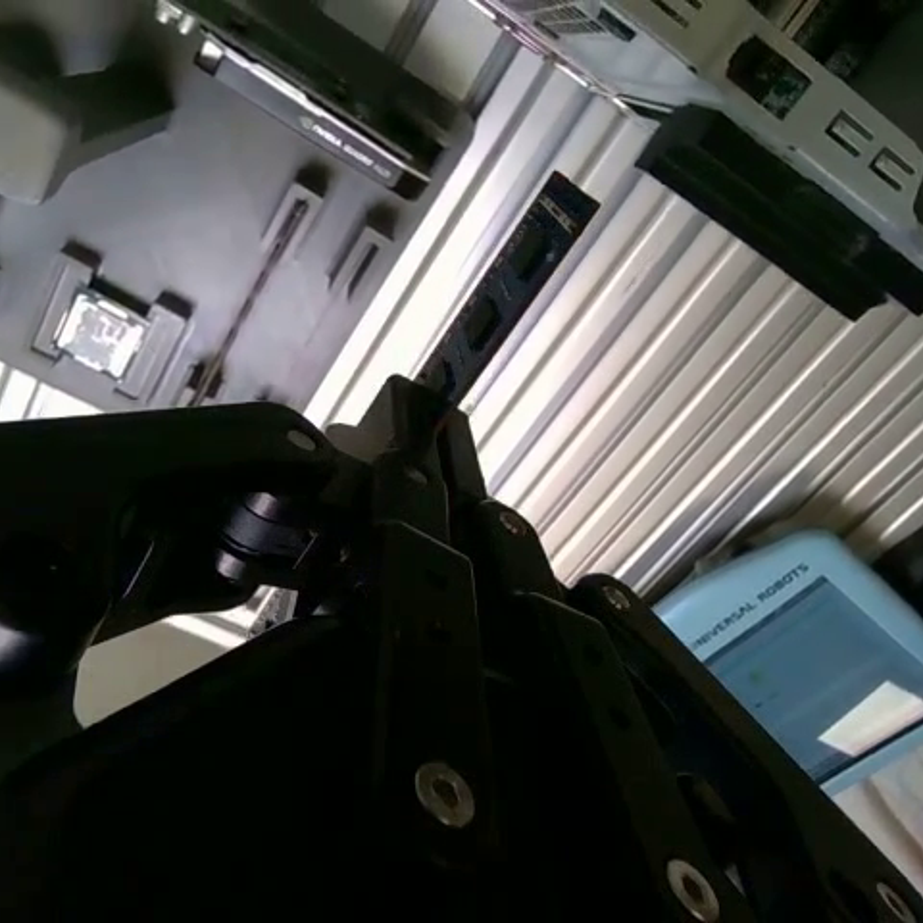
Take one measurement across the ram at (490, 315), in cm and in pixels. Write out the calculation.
Real size ≈ 4.5 cm
Edges: (442, 389), (576, 188)
Size in pixels = √((576 - 442)² + (389 - 188)²) = 242 px
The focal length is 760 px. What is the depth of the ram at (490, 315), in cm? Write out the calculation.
Depth = focal length × real size / size in pixels = 760 × 4.5 / 242 = 14.1 cm
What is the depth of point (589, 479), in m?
0.421
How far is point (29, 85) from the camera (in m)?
0.203
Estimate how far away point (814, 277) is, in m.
0.228
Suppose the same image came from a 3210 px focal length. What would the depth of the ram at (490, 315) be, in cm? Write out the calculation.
Depth = focal length × real size / size in pixels = 3210 × 4.5 / 242 = 59.7 cm
